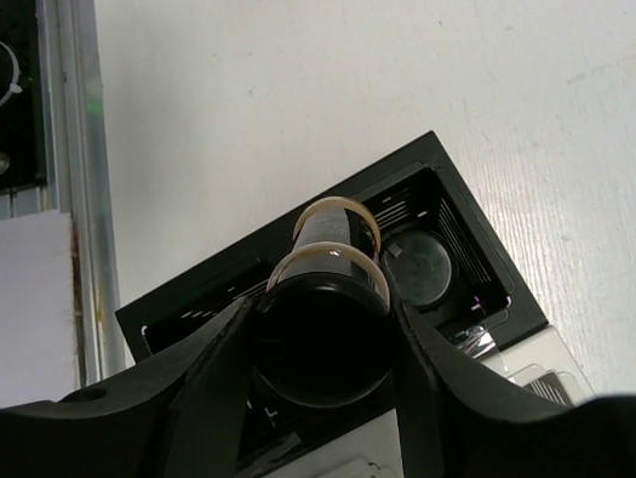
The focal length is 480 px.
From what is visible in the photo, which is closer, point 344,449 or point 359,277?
point 359,277

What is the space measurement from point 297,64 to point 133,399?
36.2 cm

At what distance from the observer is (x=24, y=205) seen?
429 millimetres

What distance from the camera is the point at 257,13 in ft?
1.342

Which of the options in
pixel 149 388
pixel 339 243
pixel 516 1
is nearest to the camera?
pixel 149 388

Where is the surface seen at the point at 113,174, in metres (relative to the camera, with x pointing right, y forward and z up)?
(-0.174, 0.416, 0.055)

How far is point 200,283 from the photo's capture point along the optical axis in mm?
243

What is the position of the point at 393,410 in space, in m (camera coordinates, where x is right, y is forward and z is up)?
(0.035, 0.216, -0.080)

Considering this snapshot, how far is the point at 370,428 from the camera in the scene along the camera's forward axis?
0.216 m

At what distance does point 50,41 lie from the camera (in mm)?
448

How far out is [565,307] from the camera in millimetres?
323

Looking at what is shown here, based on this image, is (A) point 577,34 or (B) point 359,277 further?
(A) point 577,34

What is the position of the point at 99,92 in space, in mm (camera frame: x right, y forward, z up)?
(-192, 433, 129)

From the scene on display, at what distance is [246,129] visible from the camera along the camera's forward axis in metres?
0.395

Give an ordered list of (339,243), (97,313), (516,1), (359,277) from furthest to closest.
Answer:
(97,313), (516,1), (339,243), (359,277)

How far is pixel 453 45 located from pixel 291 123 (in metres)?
0.141

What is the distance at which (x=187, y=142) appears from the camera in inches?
15.94

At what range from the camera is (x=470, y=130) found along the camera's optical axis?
14.03 inches

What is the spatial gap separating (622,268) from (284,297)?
29.5cm

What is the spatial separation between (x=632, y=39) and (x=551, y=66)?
0.060m

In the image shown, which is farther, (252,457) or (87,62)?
(87,62)

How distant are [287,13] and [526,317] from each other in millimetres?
319

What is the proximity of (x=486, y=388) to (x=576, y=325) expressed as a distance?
28.9cm
